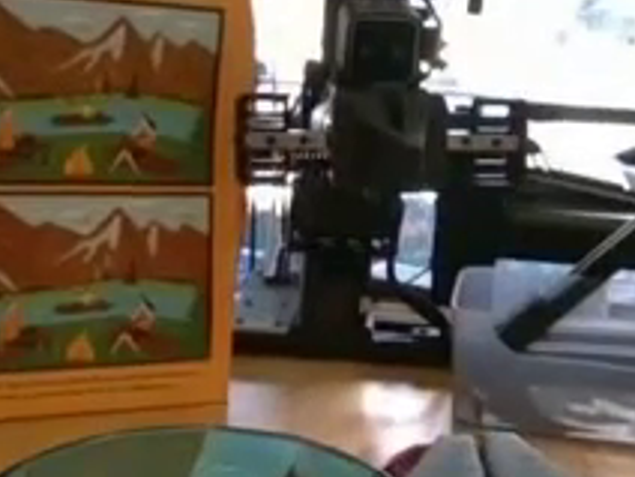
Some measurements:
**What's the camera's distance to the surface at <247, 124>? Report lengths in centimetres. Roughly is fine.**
About 64 centimetres.

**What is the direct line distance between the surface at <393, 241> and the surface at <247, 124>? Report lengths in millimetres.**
About 180 millimetres.

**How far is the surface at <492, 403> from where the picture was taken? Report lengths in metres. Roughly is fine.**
About 0.64 metres.

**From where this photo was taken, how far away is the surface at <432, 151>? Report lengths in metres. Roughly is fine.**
About 0.59 metres.

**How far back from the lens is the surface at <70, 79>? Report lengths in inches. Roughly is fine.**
About 24 inches.

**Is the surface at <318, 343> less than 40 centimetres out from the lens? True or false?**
False.

